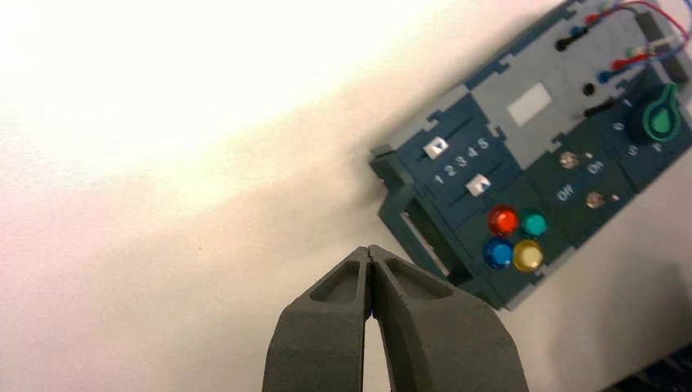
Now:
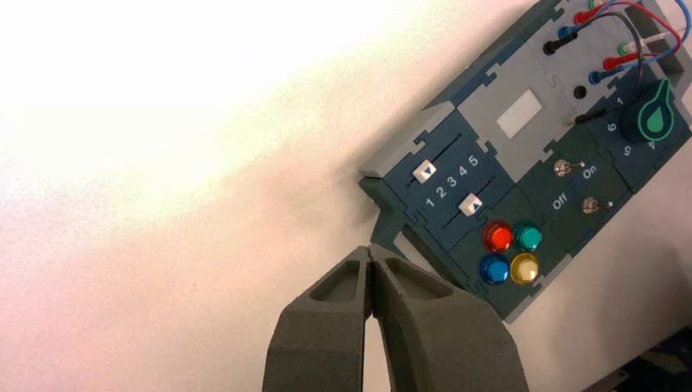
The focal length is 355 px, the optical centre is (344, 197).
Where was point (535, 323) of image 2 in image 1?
[535, 324]
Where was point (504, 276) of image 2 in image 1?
[508, 260]
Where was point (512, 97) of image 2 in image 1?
[524, 88]
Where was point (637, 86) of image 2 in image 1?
[643, 87]
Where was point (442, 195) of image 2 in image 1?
[451, 174]
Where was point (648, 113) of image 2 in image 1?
[654, 114]
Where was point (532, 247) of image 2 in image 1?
[536, 234]
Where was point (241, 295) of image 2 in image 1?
[245, 263]
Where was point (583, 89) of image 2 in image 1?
[591, 87]
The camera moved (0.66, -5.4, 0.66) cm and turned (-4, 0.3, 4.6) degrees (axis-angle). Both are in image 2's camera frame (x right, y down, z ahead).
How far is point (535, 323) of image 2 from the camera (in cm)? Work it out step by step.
Match in image 1: (535, 324)
Lens distortion: small
Without the rotation = (535, 324) rotated by (4, -0.3, -4.6) degrees = (537, 281)
Parallax in y = 281 - 323 = -42 px
Pixels from centre = 281 - 197 = 84 px
Depth = (focal length × move down - pixels from centre × move ahead) / parallax = (355 × (-5.4) - 84 × 0.66) / (-42) = (-1917 - 55.44) / (-42) = -1972.44 / (-42) = 47.0 cm
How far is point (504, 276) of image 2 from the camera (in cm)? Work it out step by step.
Match in image 1: (508, 260)
Lens distortion: small
Without the rotation = (508, 260) rotated by (4, -0.3, -4.6) degrees = (508, 222)
Parallax in y = 222 - 276 = -54 px
Pixels from centre = 222 - 197 = 25 px
Depth = (focal length × move down - pixels from centre × move ahead) / parallax = (355 × (-5.4) - 25 × 0.66) / (-54) = (-1917 - 16.5) / (-54) = -1933.5 / (-54) = 35.8 cm
